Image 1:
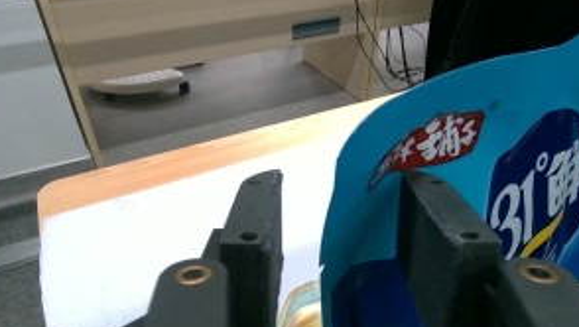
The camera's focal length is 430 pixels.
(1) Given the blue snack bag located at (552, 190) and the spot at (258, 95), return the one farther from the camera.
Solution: The spot at (258, 95)
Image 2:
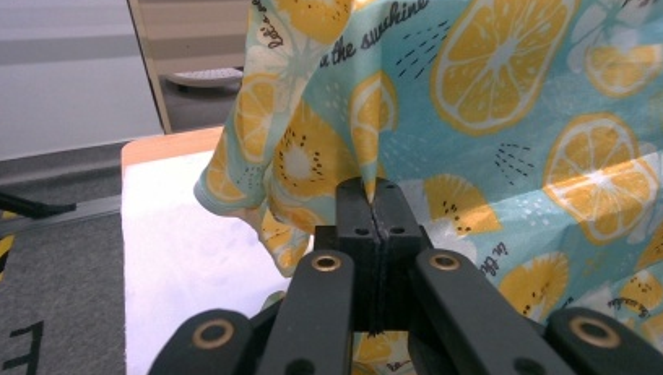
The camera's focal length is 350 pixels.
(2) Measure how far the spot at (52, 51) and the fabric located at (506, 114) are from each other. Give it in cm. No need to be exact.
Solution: 147 centimetres
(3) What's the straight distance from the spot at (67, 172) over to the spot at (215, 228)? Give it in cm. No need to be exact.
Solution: 135 centimetres
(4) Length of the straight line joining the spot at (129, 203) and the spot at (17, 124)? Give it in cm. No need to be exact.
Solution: 123 centimetres
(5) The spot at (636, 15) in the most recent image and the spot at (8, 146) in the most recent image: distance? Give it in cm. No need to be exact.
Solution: 169 centimetres
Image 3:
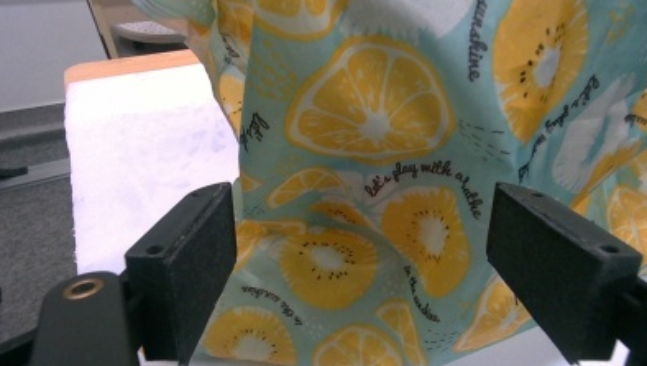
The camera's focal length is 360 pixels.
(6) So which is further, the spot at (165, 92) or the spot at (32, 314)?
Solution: The spot at (32, 314)
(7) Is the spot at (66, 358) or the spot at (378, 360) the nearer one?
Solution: The spot at (66, 358)
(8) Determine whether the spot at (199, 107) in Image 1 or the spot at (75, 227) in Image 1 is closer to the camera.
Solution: The spot at (75, 227) in Image 1
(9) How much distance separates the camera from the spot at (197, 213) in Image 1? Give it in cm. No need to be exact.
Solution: 44 centimetres
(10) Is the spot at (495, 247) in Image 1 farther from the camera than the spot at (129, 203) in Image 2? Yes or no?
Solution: No
